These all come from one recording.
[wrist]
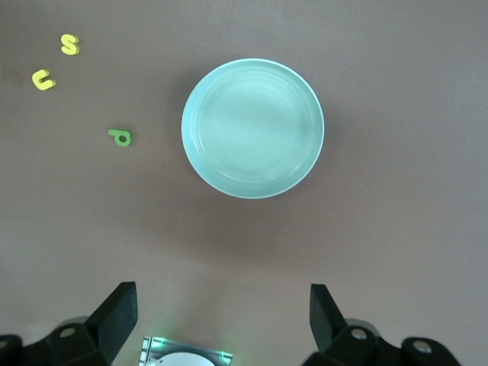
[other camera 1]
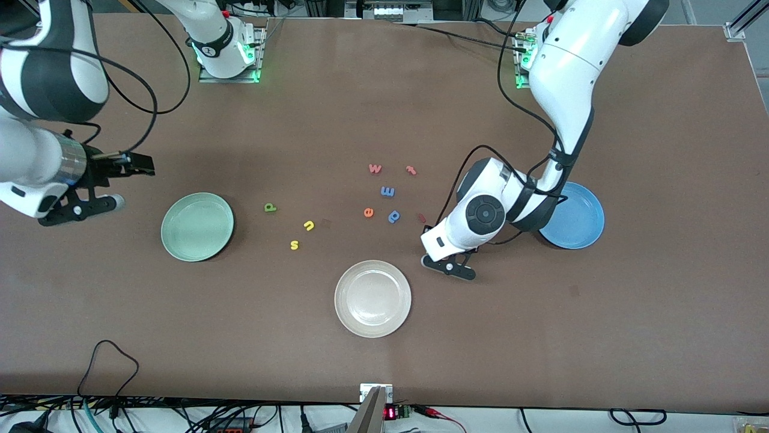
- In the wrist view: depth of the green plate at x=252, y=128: 43.0 centimeters
